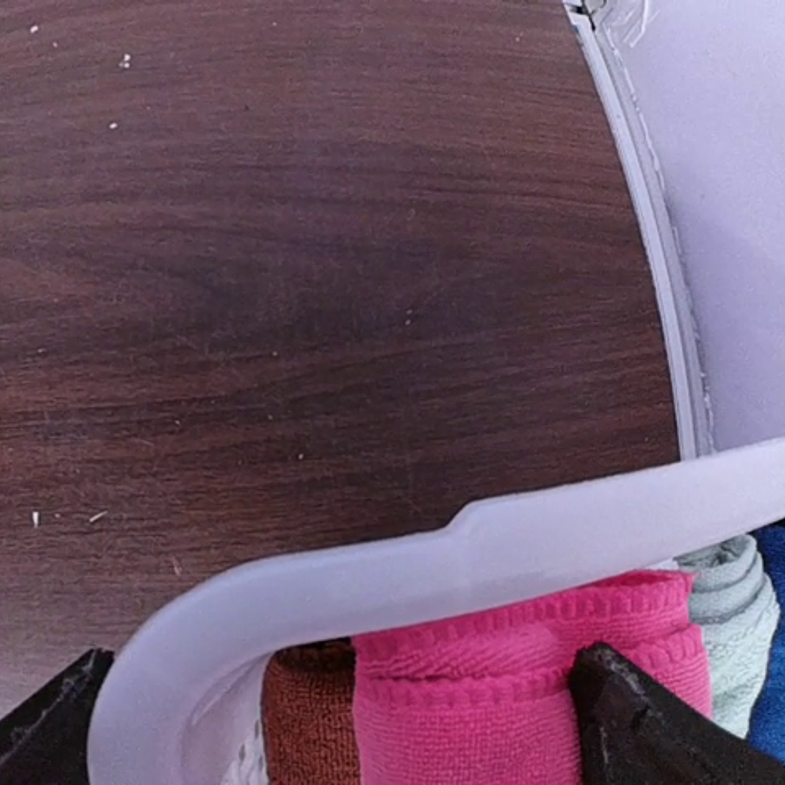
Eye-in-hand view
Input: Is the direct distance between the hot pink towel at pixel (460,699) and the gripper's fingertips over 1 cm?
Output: Yep.
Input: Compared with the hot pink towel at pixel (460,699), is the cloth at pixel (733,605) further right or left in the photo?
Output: right
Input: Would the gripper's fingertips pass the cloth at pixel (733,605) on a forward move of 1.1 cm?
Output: Nope.
